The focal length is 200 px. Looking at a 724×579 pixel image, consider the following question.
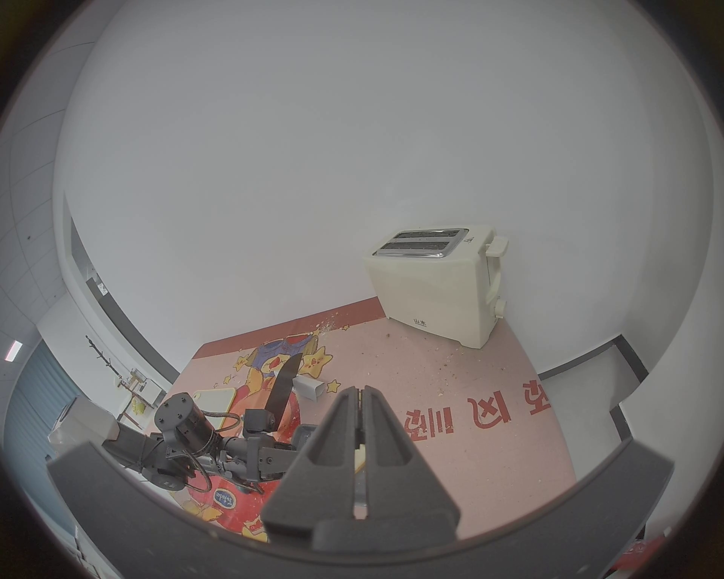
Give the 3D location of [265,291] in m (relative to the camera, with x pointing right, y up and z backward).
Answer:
(-0.300, -0.005, -0.575)

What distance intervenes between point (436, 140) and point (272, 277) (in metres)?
0.534

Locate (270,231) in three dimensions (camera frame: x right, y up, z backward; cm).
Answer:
(-23.3, 15.0, -46.3)

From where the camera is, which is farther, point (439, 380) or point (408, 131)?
point (408, 131)

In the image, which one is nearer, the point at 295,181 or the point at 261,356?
the point at 295,181

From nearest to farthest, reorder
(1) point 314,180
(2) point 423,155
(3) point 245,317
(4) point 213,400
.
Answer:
(2) point 423,155 < (1) point 314,180 < (4) point 213,400 < (3) point 245,317

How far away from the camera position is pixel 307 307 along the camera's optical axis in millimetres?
589

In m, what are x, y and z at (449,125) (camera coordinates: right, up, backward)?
(0.171, 0.321, -0.290)

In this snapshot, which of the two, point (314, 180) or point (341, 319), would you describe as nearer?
point (314, 180)

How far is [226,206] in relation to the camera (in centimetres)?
43.4

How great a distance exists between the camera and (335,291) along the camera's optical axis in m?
0.544

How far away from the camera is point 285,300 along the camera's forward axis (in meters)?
0.583

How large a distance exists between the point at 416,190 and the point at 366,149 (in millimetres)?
132

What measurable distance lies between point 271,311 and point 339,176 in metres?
0.468

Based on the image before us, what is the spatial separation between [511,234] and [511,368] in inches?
12.67

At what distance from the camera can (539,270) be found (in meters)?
0.418

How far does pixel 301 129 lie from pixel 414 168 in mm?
248

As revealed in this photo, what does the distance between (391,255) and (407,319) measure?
5.22 inches

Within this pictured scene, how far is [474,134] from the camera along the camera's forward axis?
290mm

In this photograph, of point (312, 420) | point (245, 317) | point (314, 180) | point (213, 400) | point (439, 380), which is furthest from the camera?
point (245, 317)

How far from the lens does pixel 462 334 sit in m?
0.292

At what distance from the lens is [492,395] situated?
8.66 inches

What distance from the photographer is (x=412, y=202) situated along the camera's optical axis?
390mm
